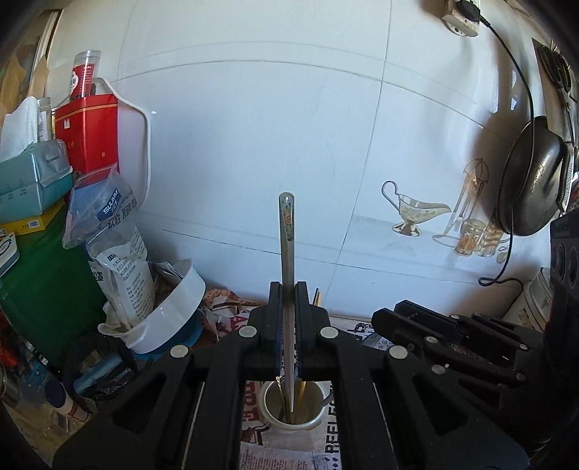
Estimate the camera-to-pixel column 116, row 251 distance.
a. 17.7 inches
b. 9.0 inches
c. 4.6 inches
b
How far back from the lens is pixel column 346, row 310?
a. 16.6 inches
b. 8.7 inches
a
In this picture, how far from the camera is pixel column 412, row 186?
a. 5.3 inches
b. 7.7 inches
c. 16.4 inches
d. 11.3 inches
d
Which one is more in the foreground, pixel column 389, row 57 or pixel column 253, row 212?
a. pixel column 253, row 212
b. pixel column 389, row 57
b
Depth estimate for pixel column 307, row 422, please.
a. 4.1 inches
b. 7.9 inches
b
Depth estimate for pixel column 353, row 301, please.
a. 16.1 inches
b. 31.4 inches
a
